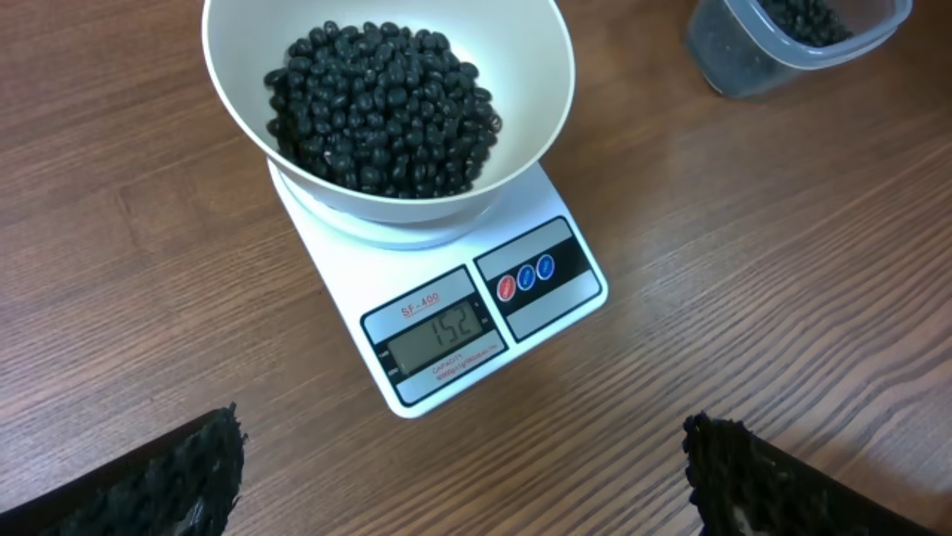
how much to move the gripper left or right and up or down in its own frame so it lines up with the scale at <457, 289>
left by 0.5 inches / down by 2.3 inches
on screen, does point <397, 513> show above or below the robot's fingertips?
below
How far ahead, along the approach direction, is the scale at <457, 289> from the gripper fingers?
6.7 inches
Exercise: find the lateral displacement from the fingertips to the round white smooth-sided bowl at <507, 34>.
right by 0.7 inches
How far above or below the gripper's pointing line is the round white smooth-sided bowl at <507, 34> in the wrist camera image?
up by 2.8 inches
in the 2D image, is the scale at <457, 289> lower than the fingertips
no
